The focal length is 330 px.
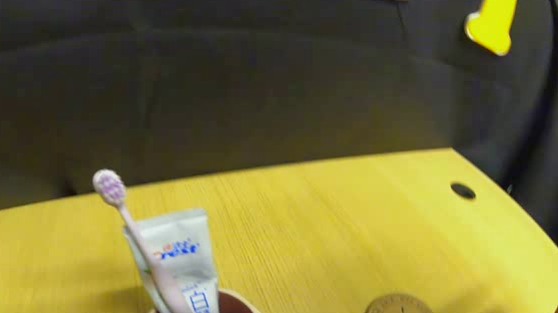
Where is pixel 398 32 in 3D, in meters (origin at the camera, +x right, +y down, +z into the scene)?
(0.166, -0.189, 0.371)

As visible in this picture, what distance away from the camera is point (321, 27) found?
0.33 m

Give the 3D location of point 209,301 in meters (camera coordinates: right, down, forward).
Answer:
(-0.037, 0.093, 0.160)

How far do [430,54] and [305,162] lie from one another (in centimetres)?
28.7

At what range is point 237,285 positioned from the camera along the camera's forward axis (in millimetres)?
297

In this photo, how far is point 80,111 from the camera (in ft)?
0.93

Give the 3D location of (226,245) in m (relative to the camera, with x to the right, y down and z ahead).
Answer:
(-0.058, 0.115, 0.346)

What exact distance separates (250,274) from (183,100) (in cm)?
22.4

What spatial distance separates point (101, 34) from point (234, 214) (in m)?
0.28

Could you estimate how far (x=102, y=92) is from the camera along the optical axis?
0.920 feet

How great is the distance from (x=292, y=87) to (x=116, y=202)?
0.28 m

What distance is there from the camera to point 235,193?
438mm

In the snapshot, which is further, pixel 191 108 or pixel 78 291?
pixel 191 108

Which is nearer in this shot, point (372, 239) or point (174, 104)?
point (174, 104)

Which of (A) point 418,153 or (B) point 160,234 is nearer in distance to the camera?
(B) point 160,234

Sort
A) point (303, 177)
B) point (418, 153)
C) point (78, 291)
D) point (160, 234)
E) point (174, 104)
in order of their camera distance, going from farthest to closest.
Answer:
point (418, 153) → point (303, 177) → point (174, 104) → point (78, 291) → point (160, 234)

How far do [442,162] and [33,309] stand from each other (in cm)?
76.9

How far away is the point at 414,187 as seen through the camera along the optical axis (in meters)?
0.53

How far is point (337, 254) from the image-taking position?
360mm

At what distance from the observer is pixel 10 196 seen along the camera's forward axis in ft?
1.03

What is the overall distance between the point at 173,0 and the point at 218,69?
0.10 metres

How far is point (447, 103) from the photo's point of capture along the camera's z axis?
513 millimetres

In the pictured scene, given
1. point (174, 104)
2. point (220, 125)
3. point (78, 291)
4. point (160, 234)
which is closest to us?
point (160, 234)
